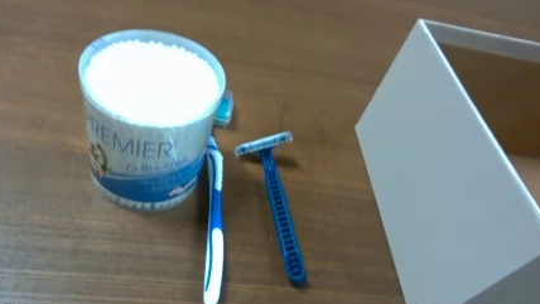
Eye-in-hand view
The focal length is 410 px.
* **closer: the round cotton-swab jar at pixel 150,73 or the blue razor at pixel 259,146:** The round cotton-swab jar
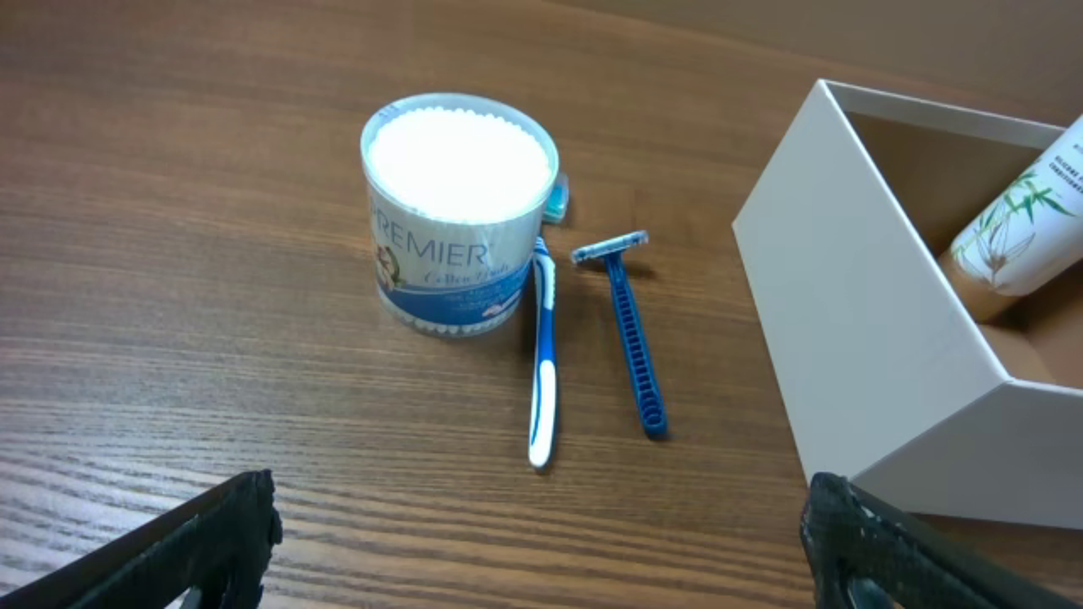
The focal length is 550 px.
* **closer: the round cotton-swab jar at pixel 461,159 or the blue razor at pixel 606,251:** The round cotton-swab jar
